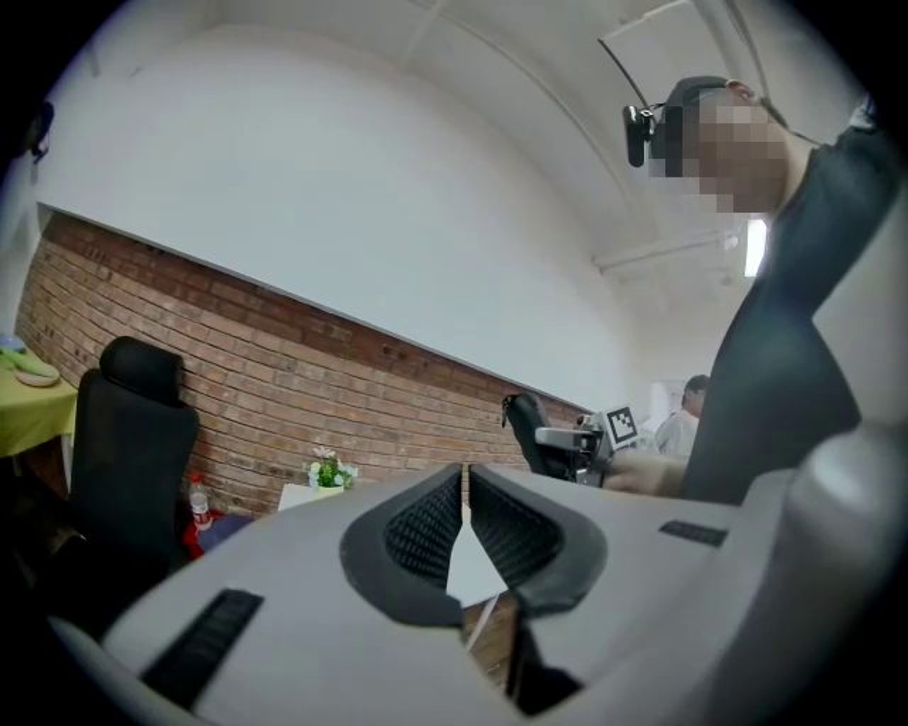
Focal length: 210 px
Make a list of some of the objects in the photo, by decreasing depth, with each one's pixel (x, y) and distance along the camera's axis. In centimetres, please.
potted white flower plant: [328, 475]; 62.8 cm
black office chair: [522, 411]; 32.8 cm

